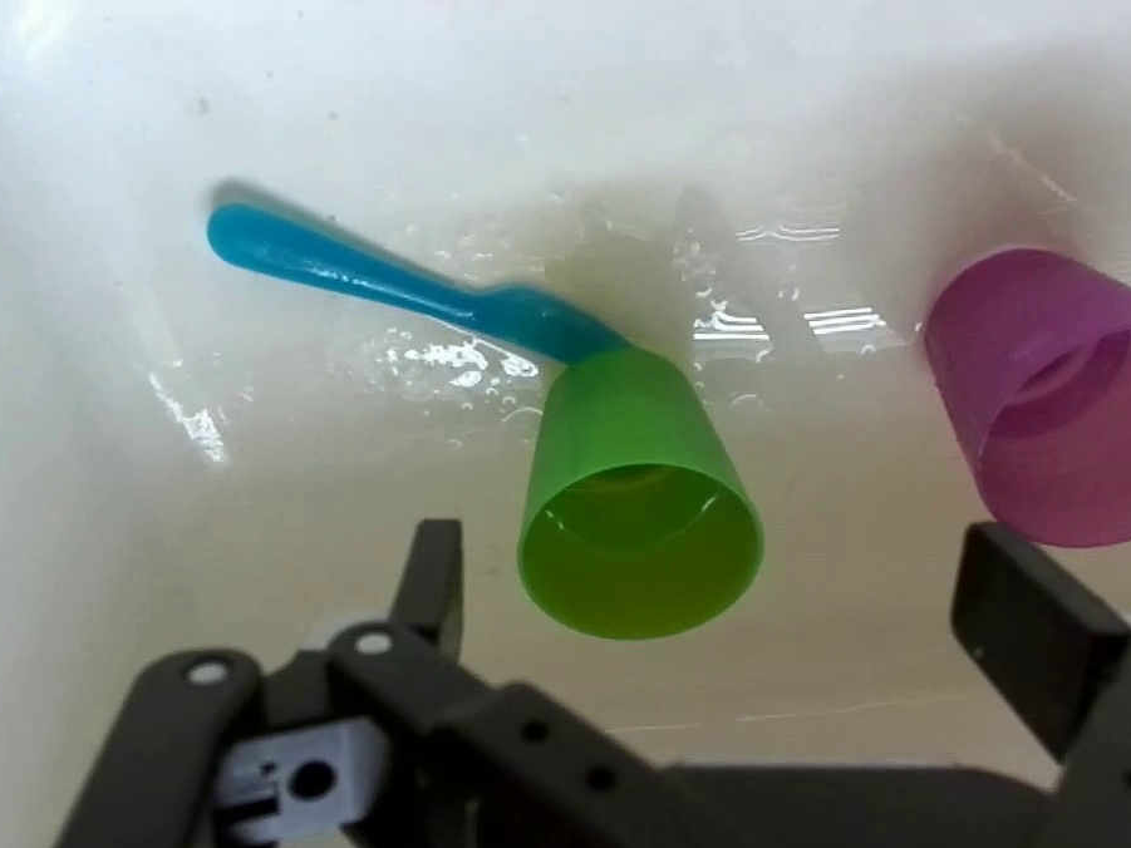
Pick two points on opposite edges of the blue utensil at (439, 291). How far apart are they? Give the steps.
Actual size ≈ 14.8 cm
Endpoints: (209, 224), (622, 345)
Apparent size = sqrt((622 - 209)^2 + (345 - 224)^2) = 430 px
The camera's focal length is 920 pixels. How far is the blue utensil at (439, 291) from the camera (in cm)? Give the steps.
Depth = focal length * actual size / apparent size = 920 * 14.8 / 430 = 31.7 cm
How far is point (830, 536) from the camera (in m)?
0.385
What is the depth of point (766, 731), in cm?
44.4
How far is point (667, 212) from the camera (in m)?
0.311
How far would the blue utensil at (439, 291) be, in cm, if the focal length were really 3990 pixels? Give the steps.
Depth = focal length * actual size / apparent size = 3990 * 14.8 / 430 = 137.3 cm
